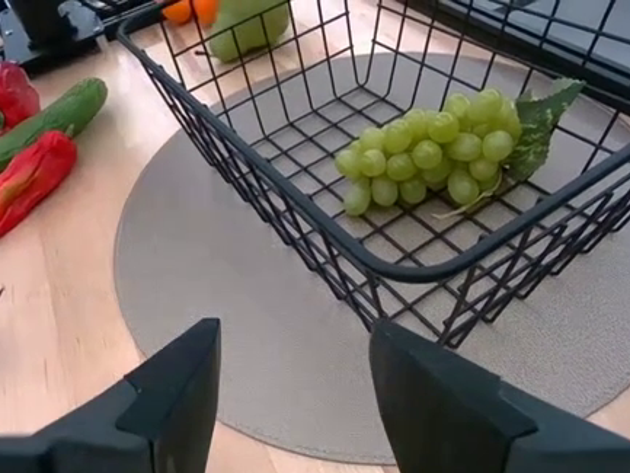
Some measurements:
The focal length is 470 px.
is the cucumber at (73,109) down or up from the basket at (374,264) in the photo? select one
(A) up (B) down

A

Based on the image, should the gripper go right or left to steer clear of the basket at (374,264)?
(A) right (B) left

B

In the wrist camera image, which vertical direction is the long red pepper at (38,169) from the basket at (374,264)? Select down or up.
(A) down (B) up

B

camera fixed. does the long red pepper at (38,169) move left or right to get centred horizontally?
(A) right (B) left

A

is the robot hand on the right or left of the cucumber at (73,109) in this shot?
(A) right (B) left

A

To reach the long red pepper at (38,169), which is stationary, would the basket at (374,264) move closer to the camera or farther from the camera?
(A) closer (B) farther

B

